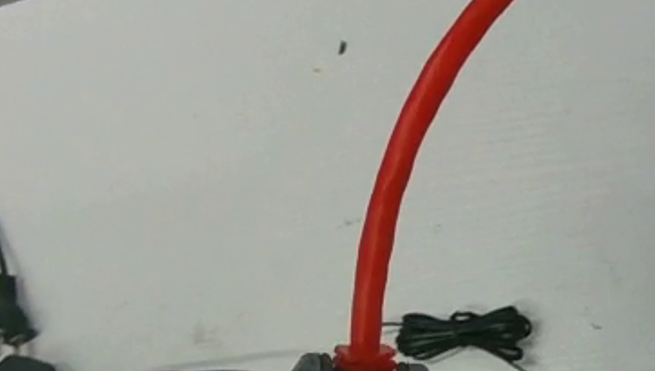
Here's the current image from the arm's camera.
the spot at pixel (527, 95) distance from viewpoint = 402 millimeters
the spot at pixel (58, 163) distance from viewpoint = 518 millimeters
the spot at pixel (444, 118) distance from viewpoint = 416 millimeters
